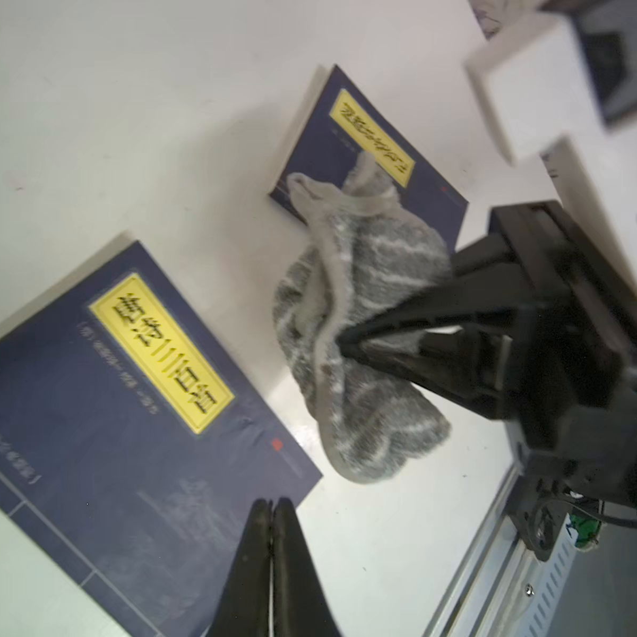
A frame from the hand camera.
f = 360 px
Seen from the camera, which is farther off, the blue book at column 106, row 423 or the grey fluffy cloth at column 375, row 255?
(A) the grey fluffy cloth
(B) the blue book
B
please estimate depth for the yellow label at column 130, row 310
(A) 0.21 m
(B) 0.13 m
A
